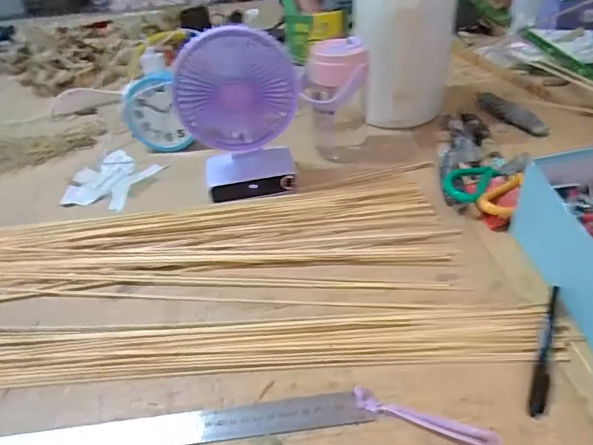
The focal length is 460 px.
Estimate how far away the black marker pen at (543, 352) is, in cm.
41.0
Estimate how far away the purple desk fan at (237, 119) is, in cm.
59.5
